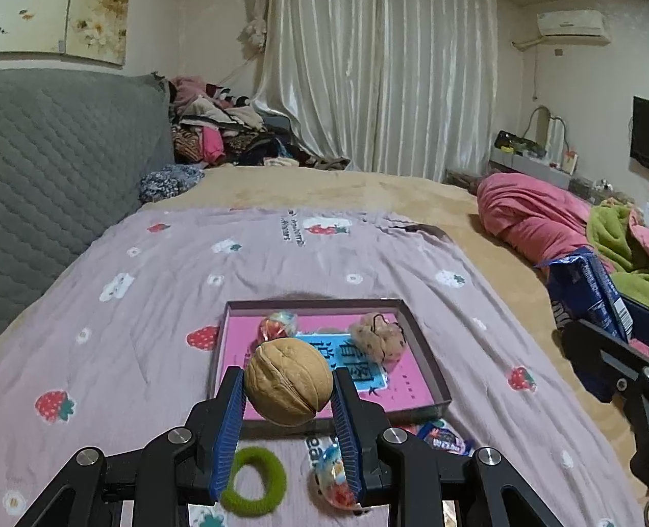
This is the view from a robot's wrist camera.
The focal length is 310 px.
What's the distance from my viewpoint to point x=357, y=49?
2.24 m

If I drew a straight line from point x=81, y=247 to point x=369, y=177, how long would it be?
1.33 m

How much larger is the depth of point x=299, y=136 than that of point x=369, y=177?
0.92 m

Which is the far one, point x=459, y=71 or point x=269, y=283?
point x=459, y=71

